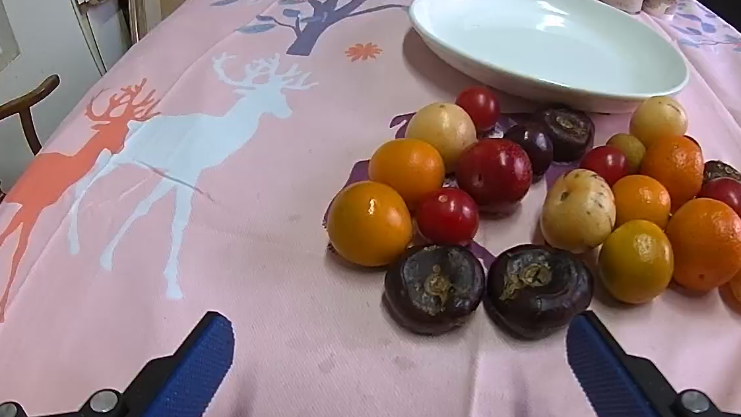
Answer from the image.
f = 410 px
**In this picture, how far from the camera is the dark fruit at <432, 288>? Give it in m.**
0.161 metres

**How far off is the orange fruit at <707, 234> from the white oval plate at <542, 43>? Give it in m.**
0.259 metres

**Which object lies further away from the lens, the white oval plate at <542, 43> or the orange fruit at <707, 234>?**
the white oval plate

**For a two-finger grasp, how wide is the dark fruit at <432, 288>? Give it in m.**
0.040 metres

